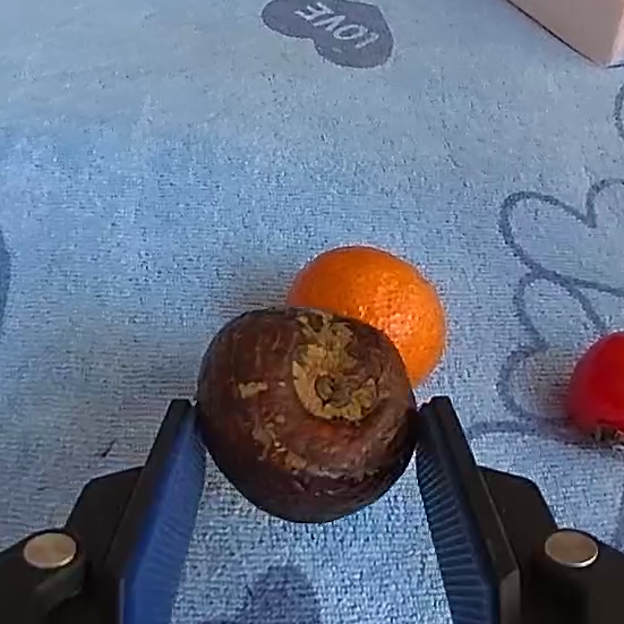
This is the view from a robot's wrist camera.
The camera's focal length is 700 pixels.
measured depth of the dark brown fruit at pixel (x=307, y=415):
4.4in
the dark brown fruit at pixel (x=307, y=415) measured width:
1.5in
the dark brown fruit at pixel (x=307, y=415)–the orange at pixel (x=373, y=301) distance:
1.9in
